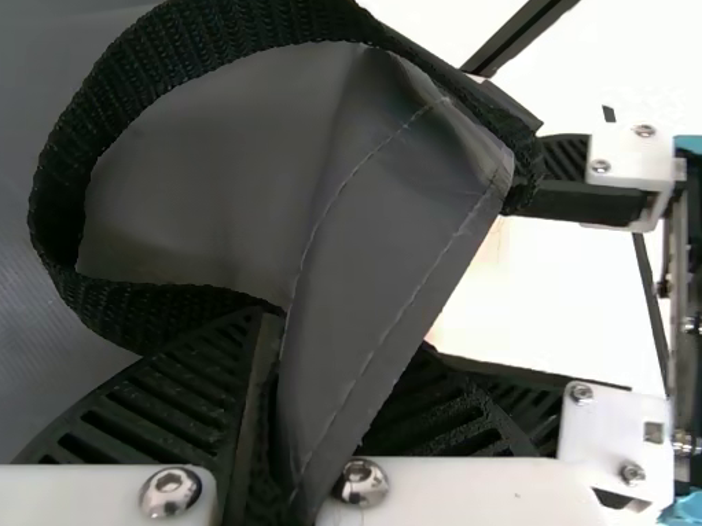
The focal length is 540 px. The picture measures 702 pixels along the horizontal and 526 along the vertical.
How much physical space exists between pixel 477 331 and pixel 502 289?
4.9 centimetres

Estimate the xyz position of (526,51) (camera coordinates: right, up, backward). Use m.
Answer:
(0.168, 0.203, -0.521)

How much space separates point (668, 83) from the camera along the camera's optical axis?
0.609 meters

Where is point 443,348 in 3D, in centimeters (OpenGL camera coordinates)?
(7.1, -6.6, -41.4)

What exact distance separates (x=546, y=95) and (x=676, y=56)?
0.657 feet

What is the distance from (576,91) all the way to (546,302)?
24.1cm

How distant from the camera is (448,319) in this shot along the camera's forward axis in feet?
1.389

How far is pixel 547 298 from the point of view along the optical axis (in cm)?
47.7

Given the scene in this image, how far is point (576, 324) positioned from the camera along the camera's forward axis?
48.3 cm

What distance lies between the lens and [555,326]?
18.58 inches

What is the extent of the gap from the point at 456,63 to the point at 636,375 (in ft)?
1.094

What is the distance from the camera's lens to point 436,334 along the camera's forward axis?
0.415m

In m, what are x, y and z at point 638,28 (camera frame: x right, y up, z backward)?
(0.322, 0.264, -0.613)

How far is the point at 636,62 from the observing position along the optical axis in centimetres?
59.2

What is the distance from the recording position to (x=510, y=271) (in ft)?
1.529

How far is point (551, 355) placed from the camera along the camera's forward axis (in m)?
0.460

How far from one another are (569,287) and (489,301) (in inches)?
3.81
